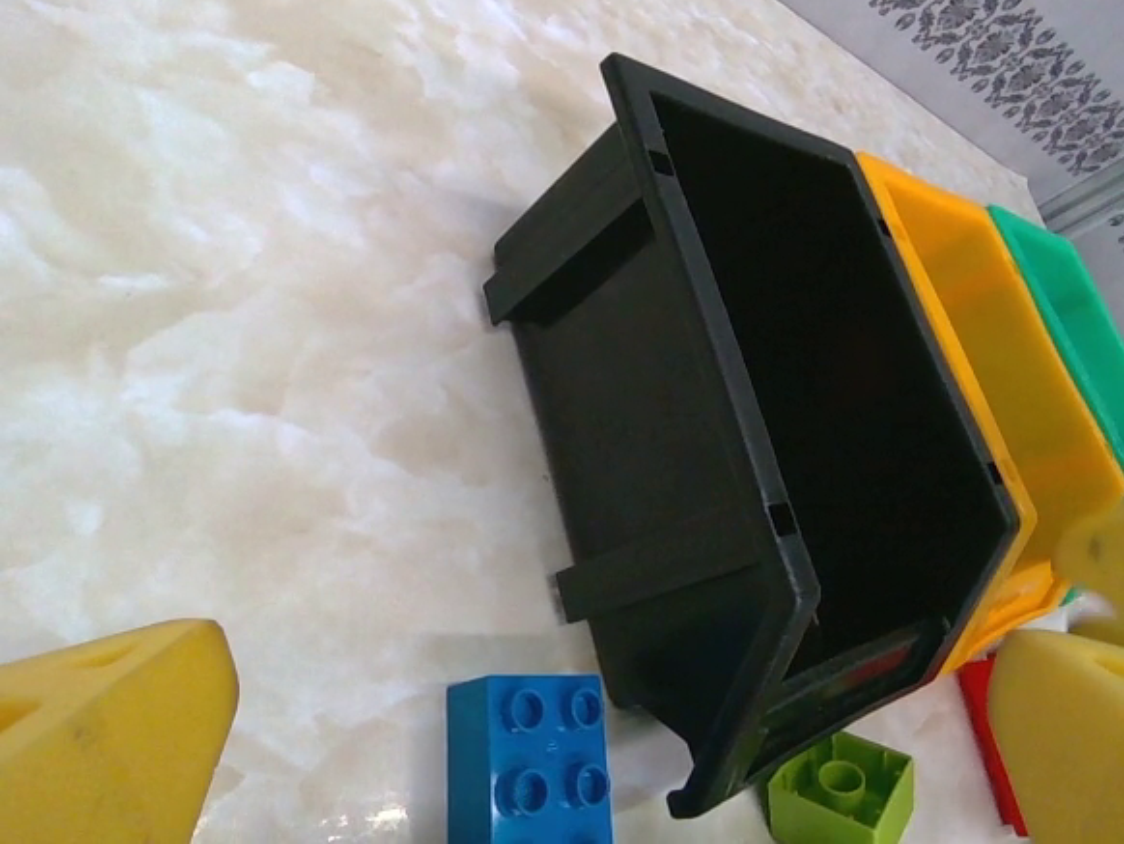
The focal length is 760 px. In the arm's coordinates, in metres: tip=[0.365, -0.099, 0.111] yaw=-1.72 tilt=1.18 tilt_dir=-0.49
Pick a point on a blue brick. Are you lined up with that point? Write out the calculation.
Blue brick: pixel (526, 736)
Going straight down, the gripper lands at: (314, 756)
Offset right in the image ≈ 0.039 m
Offset up in the image ≈ 0.006 m
Image right, in the arm's axes = (cos(yaw), sin(yaw)) = (cos(-1.72), sin(-1.72)) = (-0.149, -0.989)
Image up, in the arm's axes = (-sin(yaw), cos(yaw)) = (0.989, -0.149)
Move = offset right × image right + offset up × image up = 0.039 × (-0.149, -0.989) + 0.006 × (0.989, -0.149) = (0.000, -0.039) m
New position = tip + move = (0.365, -0.099) + (0.000, -0.039) = (0.365, -0.138) m
Length of the move = √(0.000² + (-0.039)²) = 0.039 m
Lined up (within 0.02 m)? 0.039 ≥ 0.02, so no
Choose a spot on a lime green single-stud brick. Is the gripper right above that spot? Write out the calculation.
Lime green single-stud brick: pixel (846, 790)
Going straight down, the gripper lands at: (314, 756)
Offset right in the image ≈ 0.147 m
Offset up in the image ≈ 0.003 m
Image right, in the arm's axes = (cos(yaw), sin(yaw)) = (cos(-1.72), sin(-1.72)) = (-0.149, -0.989)
Image up, in the arm's axes = (-sin(yaw), cos(yaw)) = (0.989, -0.149)
Move = offset right × image right + offset up × image up = 0.147 × (-0.149, -0.989) + 0.003 × (0.989, -0.149) = (-0.019, -0.146) m
New position = tip + move = (0.365, -0.099) + (-0.019, -0.146) = (0.346, -0.245) m
Length of the move = √((-0.019)² + (-0.146)²) = 0.147 m
Lined up (within 0.02 m)? 0.147 ≥ 0.02, so no
